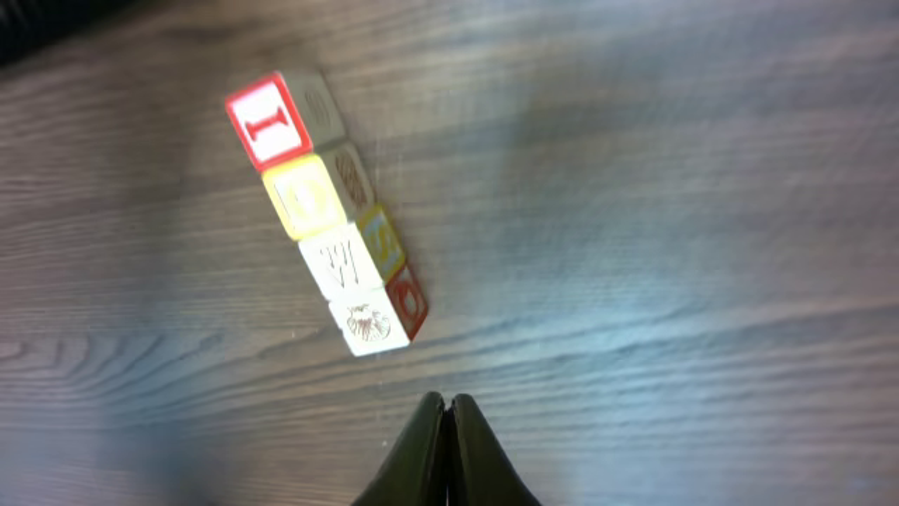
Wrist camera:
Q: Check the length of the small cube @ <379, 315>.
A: 4.0 centimetres
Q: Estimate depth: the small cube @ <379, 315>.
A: 19.6 centimetres
